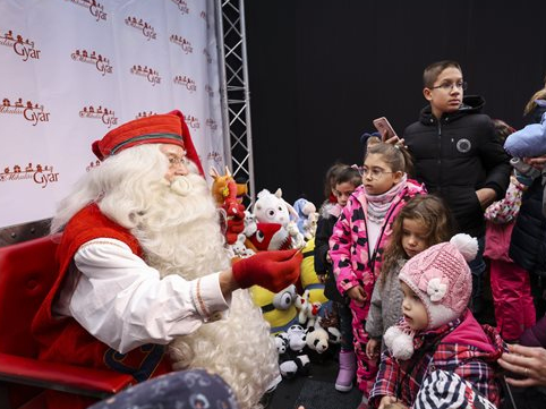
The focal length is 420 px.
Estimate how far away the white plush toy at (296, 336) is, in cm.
325.8
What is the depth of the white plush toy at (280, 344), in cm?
325.6
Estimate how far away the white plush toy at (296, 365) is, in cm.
307.2
